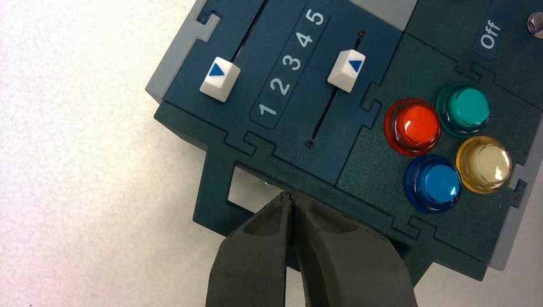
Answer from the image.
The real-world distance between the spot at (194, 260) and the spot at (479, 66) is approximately 24 cm.
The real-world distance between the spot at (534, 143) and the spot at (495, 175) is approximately 4 cm.
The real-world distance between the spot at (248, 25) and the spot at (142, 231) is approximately 17 cm.
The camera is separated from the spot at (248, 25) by 15 cm.
